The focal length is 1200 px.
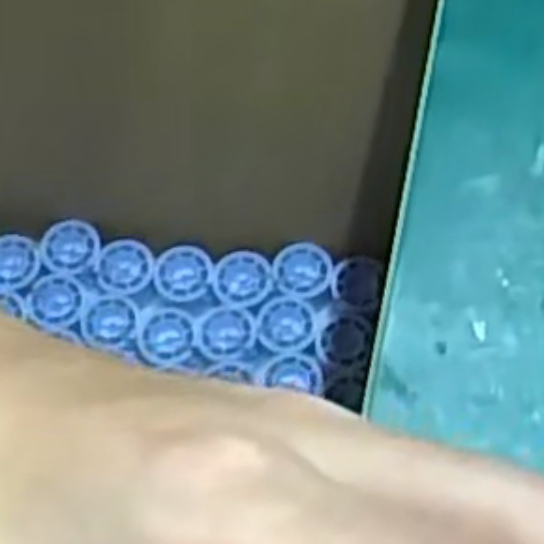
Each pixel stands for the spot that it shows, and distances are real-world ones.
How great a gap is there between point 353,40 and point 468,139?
0.469 meters

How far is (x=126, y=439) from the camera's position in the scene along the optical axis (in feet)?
0.638

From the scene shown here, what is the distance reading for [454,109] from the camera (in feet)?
1.272

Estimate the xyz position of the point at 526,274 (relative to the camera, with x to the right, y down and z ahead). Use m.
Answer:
(0.074, 0.001, 0.350)

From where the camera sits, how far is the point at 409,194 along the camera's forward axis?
372 mm

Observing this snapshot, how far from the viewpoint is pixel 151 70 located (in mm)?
899

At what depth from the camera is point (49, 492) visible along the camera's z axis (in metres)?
0.196

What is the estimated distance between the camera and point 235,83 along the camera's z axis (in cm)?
89.2

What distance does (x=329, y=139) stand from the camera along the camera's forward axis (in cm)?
89.9

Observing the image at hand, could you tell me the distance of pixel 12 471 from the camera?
20.4 centimetres

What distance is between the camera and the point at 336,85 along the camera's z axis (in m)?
0.867

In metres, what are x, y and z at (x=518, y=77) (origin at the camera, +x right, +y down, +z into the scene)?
(0.079, -0.062, 0.389)

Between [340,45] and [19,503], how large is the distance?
0.677 m

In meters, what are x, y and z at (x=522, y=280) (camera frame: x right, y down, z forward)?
(0.073, 0.003, 0.349)
